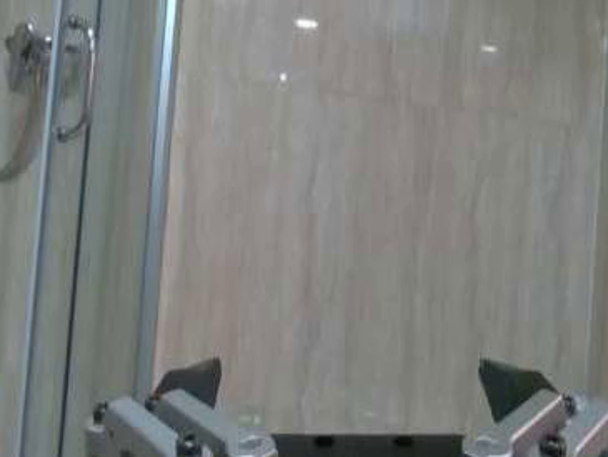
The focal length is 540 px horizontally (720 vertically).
Is the separation between the point at [330, 389] and the camera under 200 centimetres? Reply YES or NO.

YES.

Compared with the point at [52, 432], is the point at [124, 361] closer to the camera? Reply YES or NO.

NO.

Depth of the point at [225, 301] from the viewer (centimeters)? Round it.

Depth: 134 centimetres.

distance from camera to the point at [240, 194] (centimeters)? Round it.

134 centimetres.

